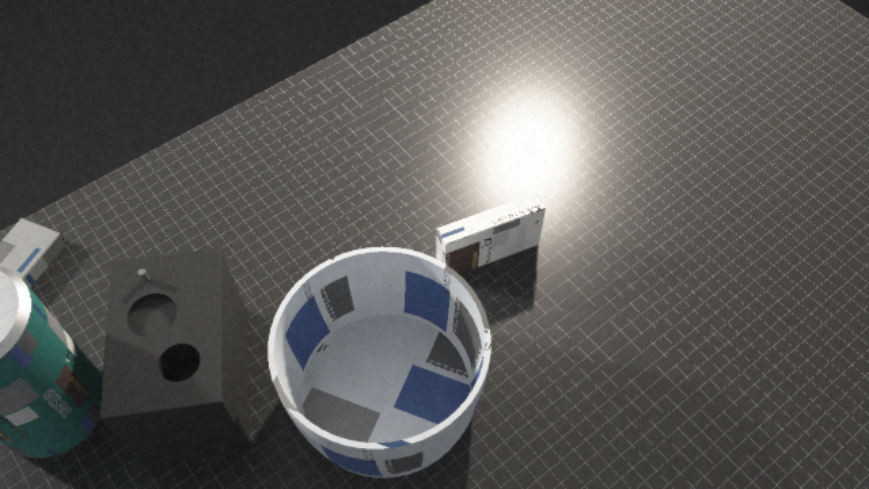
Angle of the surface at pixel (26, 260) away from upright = 89°
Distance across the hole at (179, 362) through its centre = 2.3 centimetres
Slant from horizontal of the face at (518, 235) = 90°
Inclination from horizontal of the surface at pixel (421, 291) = 84°
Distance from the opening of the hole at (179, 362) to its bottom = 2.1 centimetres
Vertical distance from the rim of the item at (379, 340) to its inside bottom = 6.7 centimetres
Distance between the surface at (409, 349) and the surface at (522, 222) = 11.1 centimetres
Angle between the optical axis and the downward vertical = 33°
